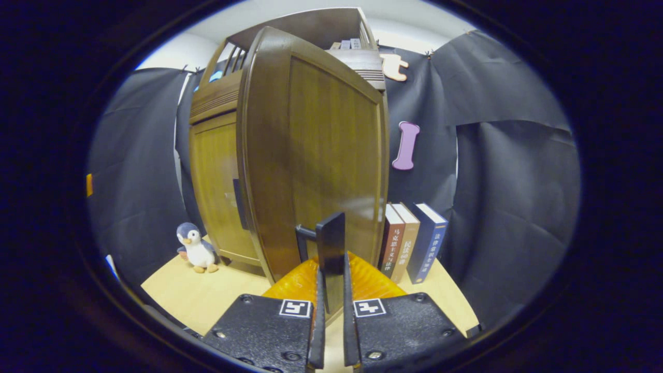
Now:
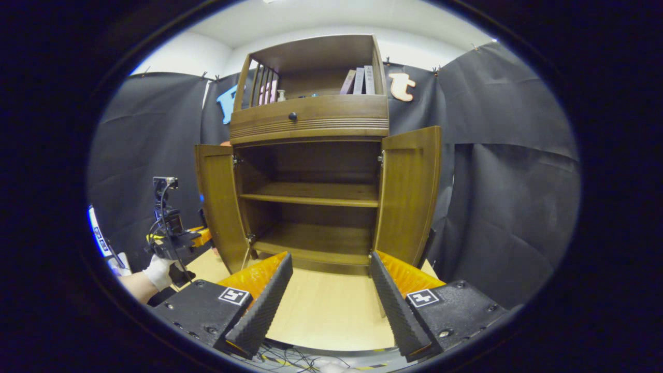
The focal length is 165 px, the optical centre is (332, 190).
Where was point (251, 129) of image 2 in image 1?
[212, 102]
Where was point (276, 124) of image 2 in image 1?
[239, 90]
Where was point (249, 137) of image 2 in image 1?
[209, 111]
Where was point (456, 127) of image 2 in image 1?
[457, 107]
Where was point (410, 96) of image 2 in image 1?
[404, 76]
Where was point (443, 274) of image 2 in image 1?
[451, 273]
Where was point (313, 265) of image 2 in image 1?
hidden
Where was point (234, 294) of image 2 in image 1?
on the gripper
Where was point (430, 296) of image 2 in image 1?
on the gripper
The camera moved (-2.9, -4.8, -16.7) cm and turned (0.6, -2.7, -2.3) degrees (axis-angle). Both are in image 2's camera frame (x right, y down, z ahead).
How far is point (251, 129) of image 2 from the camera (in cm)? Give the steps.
Same point in image 1: (212, 102)
Lens distortion: too large to triangulate
Estimated depth ≈ 48.9 cm
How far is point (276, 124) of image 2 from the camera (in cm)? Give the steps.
Same point in image 1: (239, 90)
Lens distortion: too large to triangulate
Estimated depth ≈ 47.4 cm
